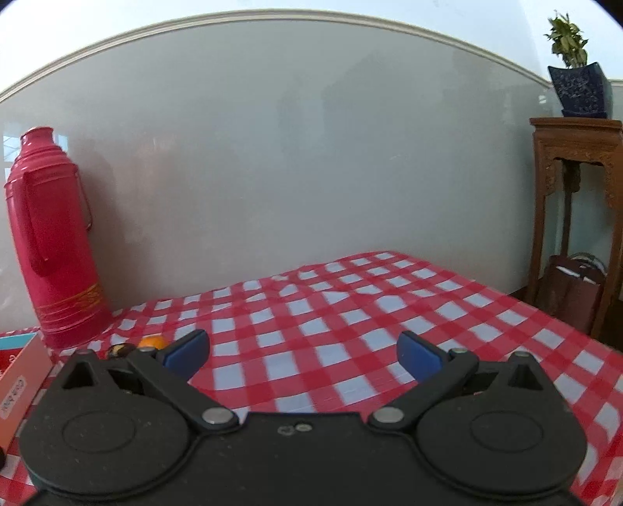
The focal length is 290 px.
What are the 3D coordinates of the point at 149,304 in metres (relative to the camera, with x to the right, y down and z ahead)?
(-0.280, 0.073, 0.473)

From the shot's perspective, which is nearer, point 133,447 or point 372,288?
point 133,447

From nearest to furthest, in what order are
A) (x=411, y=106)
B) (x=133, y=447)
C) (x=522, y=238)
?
(x=133, y=447) → (x=411, y=106) → (x=522, y=238)

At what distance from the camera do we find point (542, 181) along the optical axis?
58.1cm

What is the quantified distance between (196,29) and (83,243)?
451 millimetres

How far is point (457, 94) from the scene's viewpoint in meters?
0.58

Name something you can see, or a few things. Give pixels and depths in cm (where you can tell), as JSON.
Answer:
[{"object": "bag", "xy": [572, 296]}, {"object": "wooden stand", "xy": [576, 187]}, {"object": "potted plant", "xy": [576, 78]}, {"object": "dark fruit", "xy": [119, 350]}, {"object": "red-and-white checked cloth", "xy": [351, 311], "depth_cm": 37.6}]

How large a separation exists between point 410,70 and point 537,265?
2.149 ft

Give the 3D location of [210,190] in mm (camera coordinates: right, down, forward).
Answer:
(-168, -134, 494)

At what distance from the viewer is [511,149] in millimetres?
673

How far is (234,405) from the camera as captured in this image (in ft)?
0.78

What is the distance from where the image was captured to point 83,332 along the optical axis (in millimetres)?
353

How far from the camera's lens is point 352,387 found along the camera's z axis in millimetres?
246

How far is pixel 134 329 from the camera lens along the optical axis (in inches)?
15.26

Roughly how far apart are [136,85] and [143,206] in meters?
0.24

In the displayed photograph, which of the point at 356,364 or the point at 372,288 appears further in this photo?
the point at 372,288

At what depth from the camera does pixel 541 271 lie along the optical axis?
0.76 m

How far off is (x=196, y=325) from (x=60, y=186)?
1.003ft
